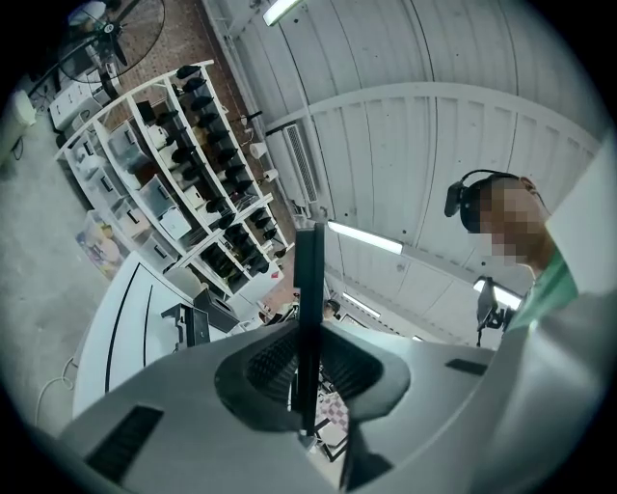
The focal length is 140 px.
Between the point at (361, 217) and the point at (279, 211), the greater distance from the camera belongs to the point at (279, 211).
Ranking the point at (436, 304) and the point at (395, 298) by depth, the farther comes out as the point at (395, 298).
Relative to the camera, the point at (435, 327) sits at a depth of 2.59 meters.
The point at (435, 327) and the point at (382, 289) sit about 1.65 meters from each other.
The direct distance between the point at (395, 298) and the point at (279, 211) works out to 3.50 meters.
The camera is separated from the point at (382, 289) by 3.42 meters.
